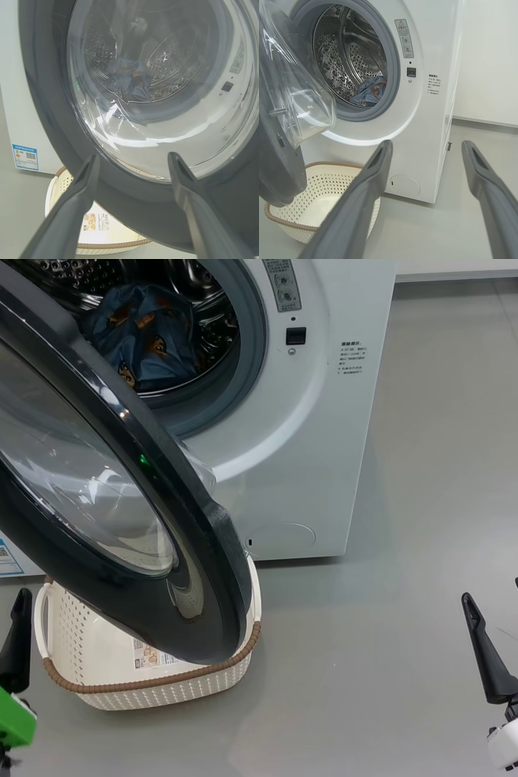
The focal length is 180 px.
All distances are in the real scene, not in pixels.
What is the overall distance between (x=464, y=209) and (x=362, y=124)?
0.47 metres

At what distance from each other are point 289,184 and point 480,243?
550 millimetres

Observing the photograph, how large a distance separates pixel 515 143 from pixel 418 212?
78.1 centimetres

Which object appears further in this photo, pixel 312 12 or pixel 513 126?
pixel 513 126

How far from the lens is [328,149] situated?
65.8 centimetres

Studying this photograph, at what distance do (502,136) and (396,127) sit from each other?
86.5 cm

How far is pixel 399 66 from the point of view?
45.3 centimetres

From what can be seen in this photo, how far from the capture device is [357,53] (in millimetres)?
962

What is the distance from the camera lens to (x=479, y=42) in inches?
34.74

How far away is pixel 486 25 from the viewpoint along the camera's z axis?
0.84 metres

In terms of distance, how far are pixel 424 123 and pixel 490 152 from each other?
0.65 m

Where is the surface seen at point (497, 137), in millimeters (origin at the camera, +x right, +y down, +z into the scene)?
(691, 46, 1021)

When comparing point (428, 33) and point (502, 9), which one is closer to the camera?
point (428, 33)

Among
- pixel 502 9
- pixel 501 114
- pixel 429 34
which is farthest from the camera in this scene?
pixel 501 114

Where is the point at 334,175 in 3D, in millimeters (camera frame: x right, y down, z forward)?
(-194, 167, 670)

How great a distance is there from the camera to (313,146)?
680mm

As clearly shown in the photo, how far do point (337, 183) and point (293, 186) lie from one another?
431 mm

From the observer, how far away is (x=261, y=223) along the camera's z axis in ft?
2.06

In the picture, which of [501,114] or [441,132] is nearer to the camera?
[441,132]

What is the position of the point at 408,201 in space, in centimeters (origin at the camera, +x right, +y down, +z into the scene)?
(7.5, 27.8, 65.9)

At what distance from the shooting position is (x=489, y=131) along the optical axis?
1096 mm

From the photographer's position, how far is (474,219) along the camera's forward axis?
1.832 ft

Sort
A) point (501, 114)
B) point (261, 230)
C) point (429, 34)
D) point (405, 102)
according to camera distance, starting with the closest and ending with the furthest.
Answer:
point (429, 34), point (405, 102), point (261, 230), point (501, 114)
